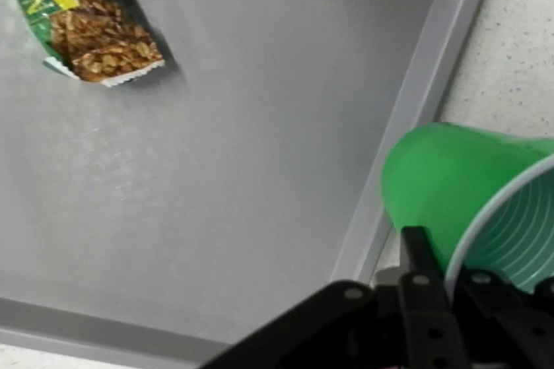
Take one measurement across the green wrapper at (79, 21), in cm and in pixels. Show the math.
Actual size ≈ 4.1 cm
Opposite edges: (39, 40), (120, 3)
Size in the image = √((120 − 39)² + (40 − 3)²) = 89 px
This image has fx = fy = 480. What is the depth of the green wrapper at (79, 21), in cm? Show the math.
Distance = focal length × actual size ÷ size in the image = 480 × 4.1 ÷ 89 = 22.1 cm
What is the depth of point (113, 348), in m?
0.286
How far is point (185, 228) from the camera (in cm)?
28.9
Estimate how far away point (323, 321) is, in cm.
10.8
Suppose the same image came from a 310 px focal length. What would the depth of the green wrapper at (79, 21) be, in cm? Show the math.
Distance = focal length × actual size ÷ size in the image = 310 × 4.1 ÷ 89 = 14.3 cm
